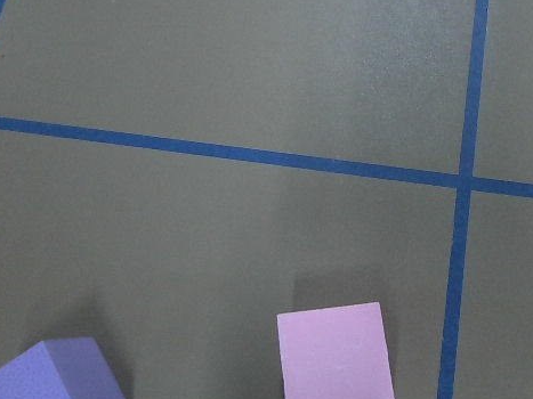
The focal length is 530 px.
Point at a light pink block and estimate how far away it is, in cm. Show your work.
Pixel: (338, 383)
Edge pixels: (284, 373), (387, 361)
Apparent size = √((387 - 284)² + (373 - 361)²) = 104 px
Real size ≈ 5.8 cm
Distance from the camera = focal length · real size / apparent size = 530 · 5.8 / 104 = 29.6 cm
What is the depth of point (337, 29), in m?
0.42
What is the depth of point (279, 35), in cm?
42.1
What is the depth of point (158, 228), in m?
0.39
